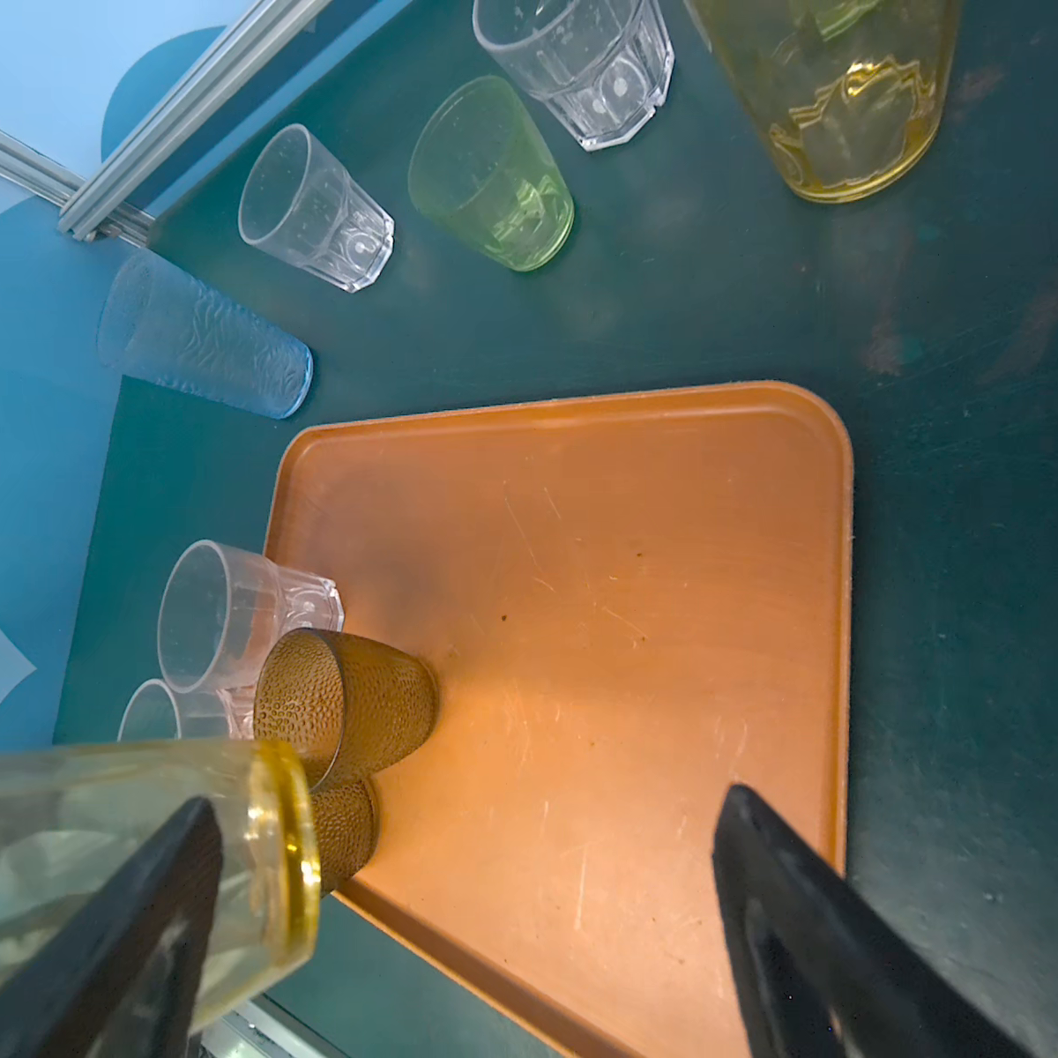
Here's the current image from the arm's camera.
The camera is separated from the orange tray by 29.4 centimeters.
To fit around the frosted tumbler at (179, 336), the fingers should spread 7.2 centimeters.
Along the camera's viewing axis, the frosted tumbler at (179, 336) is 40.4 centimeters out.
